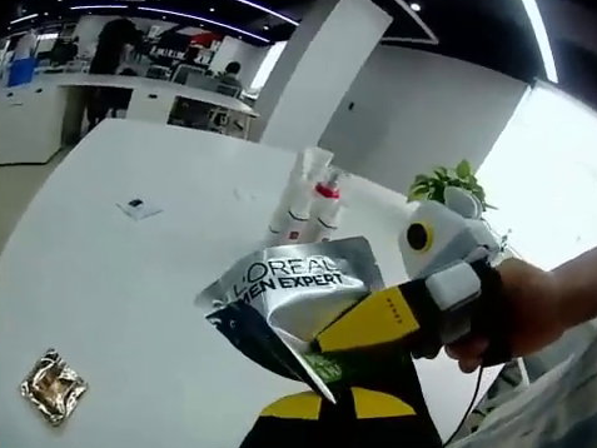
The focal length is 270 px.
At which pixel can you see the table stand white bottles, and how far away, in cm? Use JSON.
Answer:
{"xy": [311, 208], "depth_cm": 43.1}

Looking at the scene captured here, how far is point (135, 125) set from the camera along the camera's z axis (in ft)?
2.527

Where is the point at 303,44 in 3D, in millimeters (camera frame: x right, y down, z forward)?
(-21, -1905, 2321)

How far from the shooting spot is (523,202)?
5.792 ft

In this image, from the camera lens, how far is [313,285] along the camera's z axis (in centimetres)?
12.6

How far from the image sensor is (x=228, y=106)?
7.174ft

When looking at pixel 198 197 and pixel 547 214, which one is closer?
pixel 198 197

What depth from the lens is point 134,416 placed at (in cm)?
14.4

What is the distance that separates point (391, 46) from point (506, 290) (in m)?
4.065

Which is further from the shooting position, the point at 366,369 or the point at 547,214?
the point at 547,214

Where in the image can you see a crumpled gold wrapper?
[51,384]

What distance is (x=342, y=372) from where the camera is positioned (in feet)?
0.344

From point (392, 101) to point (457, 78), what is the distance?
2.943 ft

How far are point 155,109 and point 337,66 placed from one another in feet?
6.012

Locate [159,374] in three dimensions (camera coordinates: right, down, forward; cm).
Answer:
(-13.4, 12.9, 19.0)

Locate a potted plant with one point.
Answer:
(453,185)

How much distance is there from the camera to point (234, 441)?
0.535 ft

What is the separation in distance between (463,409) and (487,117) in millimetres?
2809

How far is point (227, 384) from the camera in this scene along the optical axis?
0.211m

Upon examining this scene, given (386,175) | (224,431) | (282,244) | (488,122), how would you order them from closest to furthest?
(224,431) → (282,244) → (488,122) → (386,175)
